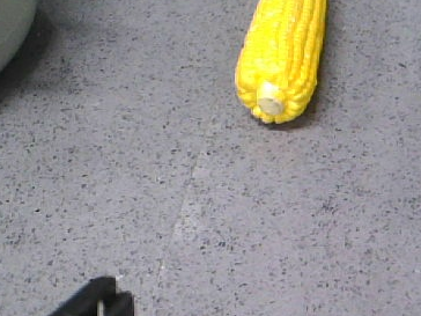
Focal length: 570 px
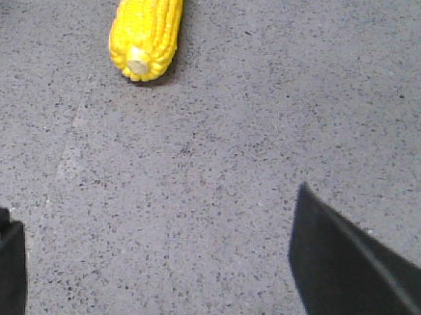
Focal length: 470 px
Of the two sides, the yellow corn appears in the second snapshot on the left.
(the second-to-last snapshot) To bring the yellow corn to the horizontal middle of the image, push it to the left.
